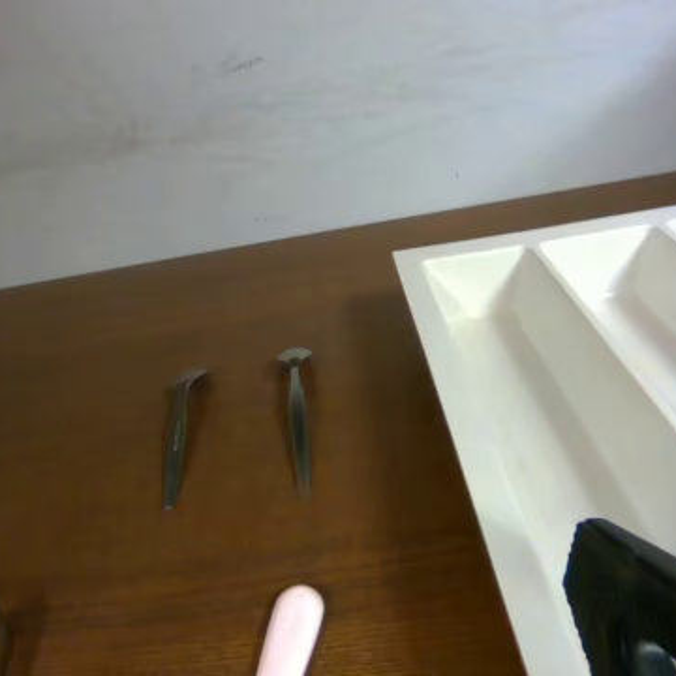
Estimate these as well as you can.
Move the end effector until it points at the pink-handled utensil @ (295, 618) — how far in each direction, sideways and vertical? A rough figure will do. Slide 5 mm to the right and 146 mm down.
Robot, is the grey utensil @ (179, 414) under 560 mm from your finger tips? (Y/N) Y
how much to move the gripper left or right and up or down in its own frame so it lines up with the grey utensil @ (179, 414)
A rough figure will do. The in-plane displacement from the gripper axis to the grey utensil @ (179, 414) amounts to 68 mm to the left and 147 mm down.
